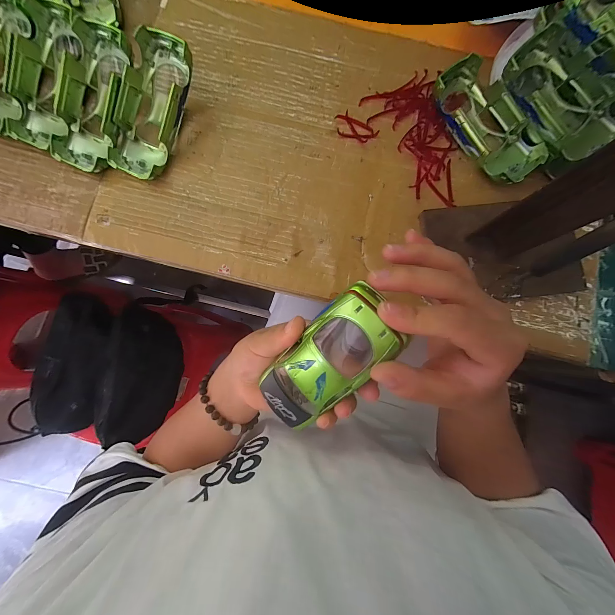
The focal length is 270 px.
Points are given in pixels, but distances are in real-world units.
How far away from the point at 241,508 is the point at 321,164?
1.032ft

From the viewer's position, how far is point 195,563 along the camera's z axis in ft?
0.52

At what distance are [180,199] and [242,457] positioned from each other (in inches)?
10.14

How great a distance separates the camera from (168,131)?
0.27 m

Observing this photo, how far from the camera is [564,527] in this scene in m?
0.25

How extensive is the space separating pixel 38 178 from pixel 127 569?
0.36 m

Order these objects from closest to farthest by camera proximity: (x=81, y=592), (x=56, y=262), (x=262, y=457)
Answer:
(x=81, y=592) → (x=262, y=457) → (x=56, y=262)

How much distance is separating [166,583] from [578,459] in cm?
146.4

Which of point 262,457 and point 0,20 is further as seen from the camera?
point 0,20

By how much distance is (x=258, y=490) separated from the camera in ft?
0.64

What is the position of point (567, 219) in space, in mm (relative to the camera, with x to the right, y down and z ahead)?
(189, -64, 198)

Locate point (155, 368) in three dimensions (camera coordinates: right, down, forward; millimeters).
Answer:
(-305, 122, 546)

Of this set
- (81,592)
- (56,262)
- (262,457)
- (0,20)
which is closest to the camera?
(81,592)

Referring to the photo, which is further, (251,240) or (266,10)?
(266,10)

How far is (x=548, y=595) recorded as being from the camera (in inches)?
6.69

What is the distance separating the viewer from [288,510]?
18.6 cm

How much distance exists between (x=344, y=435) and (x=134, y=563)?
0.18 m

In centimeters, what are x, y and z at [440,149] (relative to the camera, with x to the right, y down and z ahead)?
(14.4, -17.0, 29.3)

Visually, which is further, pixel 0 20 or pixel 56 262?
pixel 56 262

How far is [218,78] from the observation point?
300 millimetres

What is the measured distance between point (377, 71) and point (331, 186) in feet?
0.48

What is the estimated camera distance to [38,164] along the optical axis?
282 mm

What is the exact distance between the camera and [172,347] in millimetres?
576
